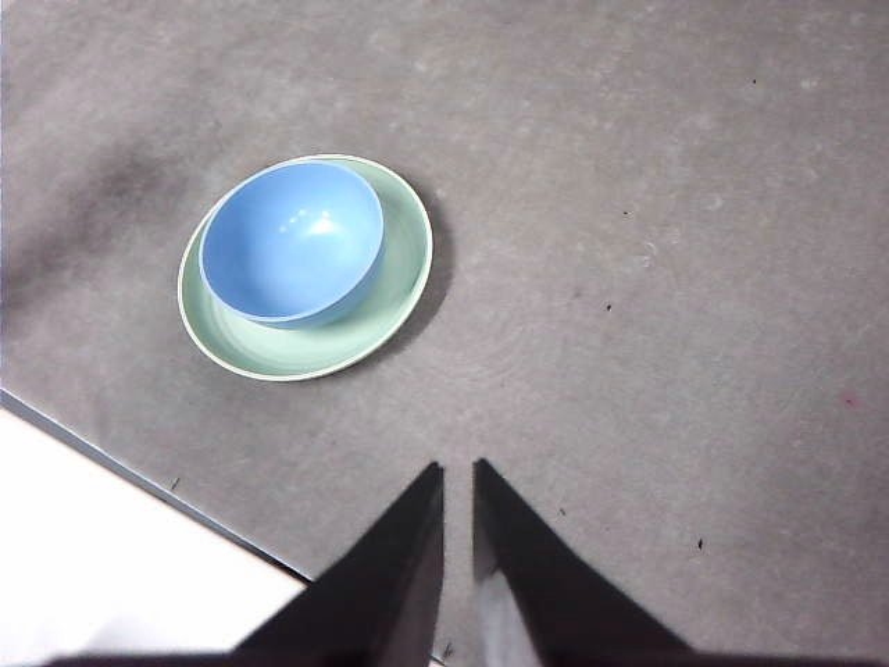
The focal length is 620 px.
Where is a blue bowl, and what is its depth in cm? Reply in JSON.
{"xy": [292, 243], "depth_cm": 49.2}
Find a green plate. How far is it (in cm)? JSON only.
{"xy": [247, 348], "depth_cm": 46.9}
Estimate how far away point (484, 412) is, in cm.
42.7
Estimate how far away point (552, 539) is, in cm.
9.0
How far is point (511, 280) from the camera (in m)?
0.467
